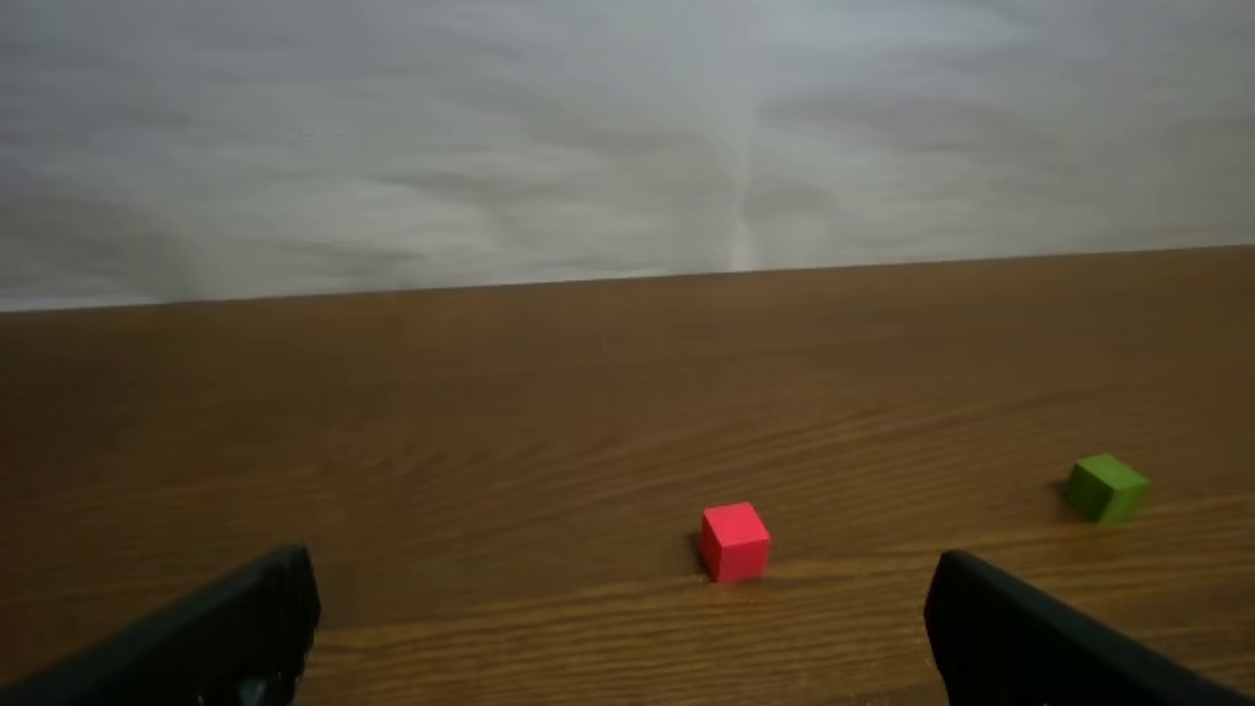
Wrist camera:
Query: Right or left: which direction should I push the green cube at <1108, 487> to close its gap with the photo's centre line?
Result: left
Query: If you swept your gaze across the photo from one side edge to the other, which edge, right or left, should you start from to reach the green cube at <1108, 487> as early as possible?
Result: right
